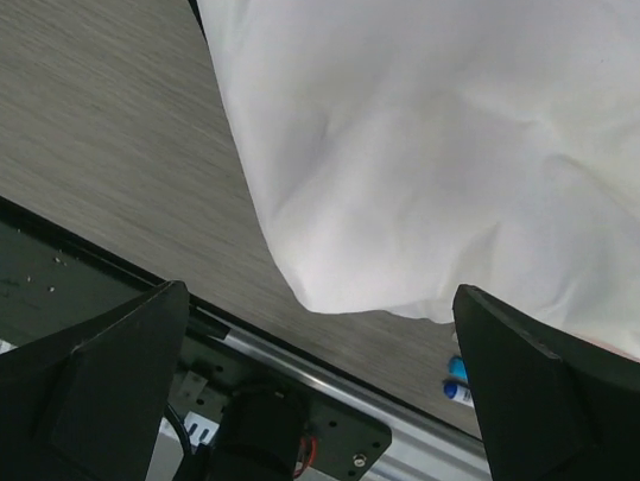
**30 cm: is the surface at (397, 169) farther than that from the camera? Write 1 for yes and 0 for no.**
0

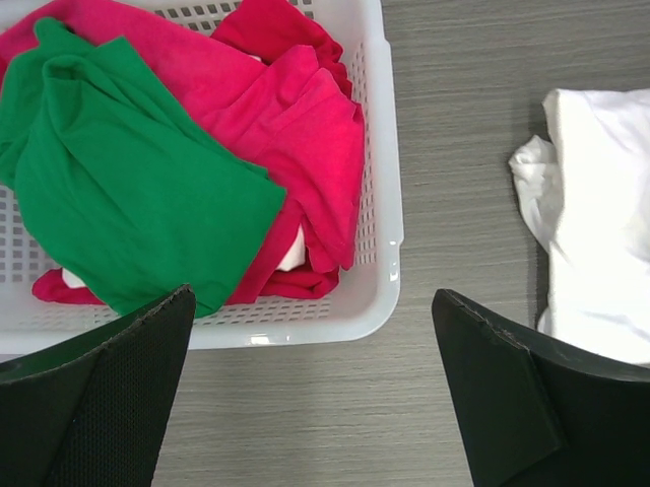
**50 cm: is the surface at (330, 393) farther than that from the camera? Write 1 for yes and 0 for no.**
0

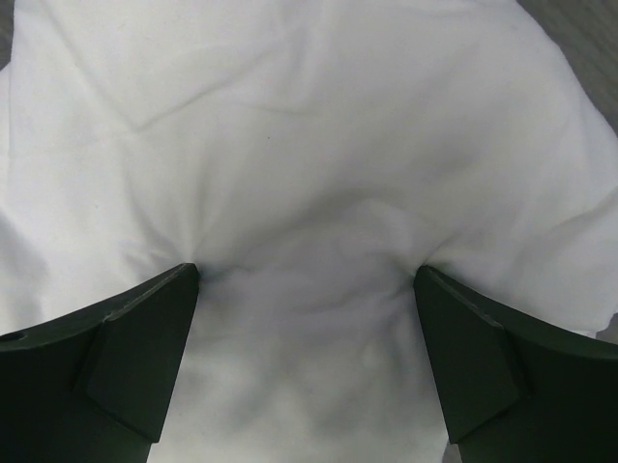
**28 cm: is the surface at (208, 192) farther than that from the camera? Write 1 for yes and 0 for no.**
0

